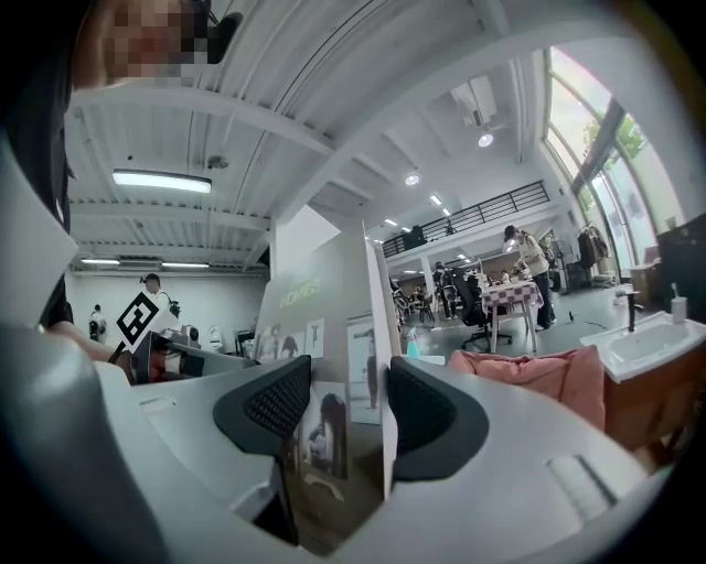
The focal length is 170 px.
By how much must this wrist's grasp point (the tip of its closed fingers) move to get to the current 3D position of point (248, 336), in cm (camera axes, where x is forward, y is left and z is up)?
(265.1, 190.6, -106.3)

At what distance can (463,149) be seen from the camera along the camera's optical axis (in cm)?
459.3

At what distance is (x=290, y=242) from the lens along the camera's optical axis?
102.03 inches

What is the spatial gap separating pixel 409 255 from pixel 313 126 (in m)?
6.432

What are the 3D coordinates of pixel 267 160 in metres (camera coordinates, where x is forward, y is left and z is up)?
(1.574, 0.958, 1.358)

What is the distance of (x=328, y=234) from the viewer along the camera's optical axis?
4346 millimetres

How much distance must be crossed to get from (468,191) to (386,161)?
3.301 metres

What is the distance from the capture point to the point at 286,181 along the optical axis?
1.985 meters

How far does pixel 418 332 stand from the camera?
361.5 cm

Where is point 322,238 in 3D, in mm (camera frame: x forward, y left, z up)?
(4123, 703, 989)

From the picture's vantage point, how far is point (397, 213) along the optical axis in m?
7.060

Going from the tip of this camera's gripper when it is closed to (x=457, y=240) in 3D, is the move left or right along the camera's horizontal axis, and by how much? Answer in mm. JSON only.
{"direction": "right", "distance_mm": 3999}

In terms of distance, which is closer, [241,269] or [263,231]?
[263,231]

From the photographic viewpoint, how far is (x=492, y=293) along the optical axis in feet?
4.897

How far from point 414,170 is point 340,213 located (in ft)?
13.133

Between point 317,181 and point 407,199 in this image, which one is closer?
point 317,181

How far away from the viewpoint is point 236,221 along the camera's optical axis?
241.1 cm

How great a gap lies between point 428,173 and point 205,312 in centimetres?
928.6

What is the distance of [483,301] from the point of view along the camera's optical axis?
61.58 inches

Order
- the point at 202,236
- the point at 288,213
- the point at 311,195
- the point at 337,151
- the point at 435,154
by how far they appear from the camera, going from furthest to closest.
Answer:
the point at 435,154 → the point at 202,236 → the point at 288,213 → the point at 311,195 → the point at 337,151

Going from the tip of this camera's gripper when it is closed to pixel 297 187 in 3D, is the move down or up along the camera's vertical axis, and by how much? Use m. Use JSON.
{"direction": "up", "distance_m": 1.230}

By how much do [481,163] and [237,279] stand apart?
9.351 m

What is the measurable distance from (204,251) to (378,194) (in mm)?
7261

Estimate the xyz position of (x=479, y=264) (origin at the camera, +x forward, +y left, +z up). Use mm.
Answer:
(5395, -4893, 476)

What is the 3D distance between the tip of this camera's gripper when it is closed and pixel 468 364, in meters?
0.817

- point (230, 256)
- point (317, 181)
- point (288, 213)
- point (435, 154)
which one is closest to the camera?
point (317, 181)

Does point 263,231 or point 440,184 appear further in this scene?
point 440,184
